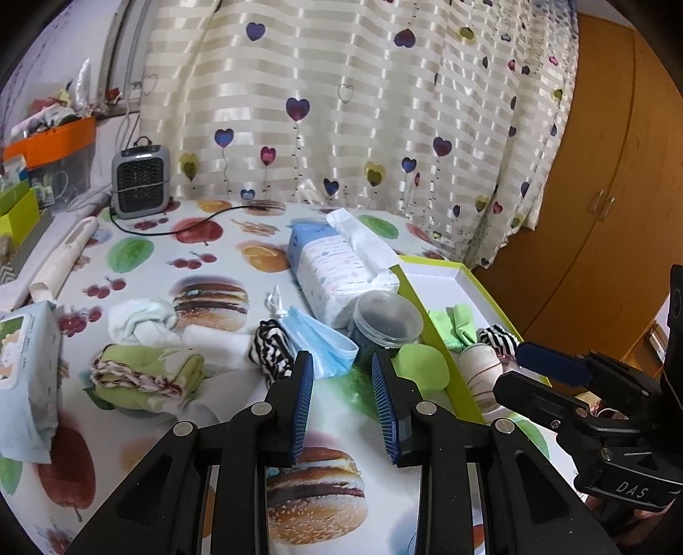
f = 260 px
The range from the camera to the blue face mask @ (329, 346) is 23.7cm.
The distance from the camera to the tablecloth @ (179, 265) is 31.2cm.
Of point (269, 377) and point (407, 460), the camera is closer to point (407, 460).
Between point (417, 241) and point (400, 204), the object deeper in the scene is point (400, 204).
